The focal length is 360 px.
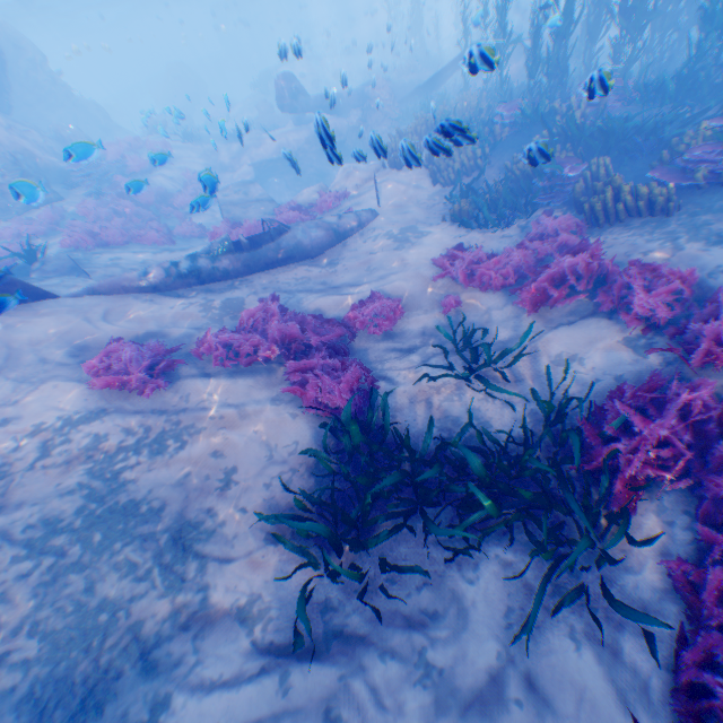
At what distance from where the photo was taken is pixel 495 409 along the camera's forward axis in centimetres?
532

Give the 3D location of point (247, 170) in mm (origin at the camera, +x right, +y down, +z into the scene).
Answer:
(-6723, -11339, 21406)

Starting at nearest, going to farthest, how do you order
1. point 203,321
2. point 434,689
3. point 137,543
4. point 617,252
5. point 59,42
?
point 434,689 < point 137,543 < point 617,252 < point 203,321 < point 59,42

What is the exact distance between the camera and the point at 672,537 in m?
3.67

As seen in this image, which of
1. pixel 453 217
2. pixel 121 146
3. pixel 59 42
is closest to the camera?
pixel 453 217

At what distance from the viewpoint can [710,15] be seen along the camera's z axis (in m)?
8.78

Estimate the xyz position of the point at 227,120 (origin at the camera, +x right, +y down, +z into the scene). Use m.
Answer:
(-11.73, -21.13, 31.67)

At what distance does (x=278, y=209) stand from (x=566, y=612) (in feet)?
45.2

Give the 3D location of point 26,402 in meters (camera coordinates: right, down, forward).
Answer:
(-5.67, 0.70, 6.12)

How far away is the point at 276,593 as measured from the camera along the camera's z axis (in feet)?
13.6

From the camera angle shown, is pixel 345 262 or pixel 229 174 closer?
pixel 345 262

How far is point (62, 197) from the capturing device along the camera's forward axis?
15.9 m

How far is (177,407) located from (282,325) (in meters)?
2.31

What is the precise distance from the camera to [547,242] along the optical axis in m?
7.50

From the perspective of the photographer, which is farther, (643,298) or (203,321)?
(203,321)

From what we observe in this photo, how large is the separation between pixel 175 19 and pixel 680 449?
318 ft

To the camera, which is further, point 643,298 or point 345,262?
point 345,262

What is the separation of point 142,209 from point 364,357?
573 inches

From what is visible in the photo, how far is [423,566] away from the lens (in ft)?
13.5

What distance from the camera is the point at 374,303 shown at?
7.81m

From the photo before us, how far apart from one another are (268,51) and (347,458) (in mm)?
64920

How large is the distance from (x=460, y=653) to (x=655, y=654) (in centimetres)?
165

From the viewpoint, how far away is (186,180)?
66.8ft
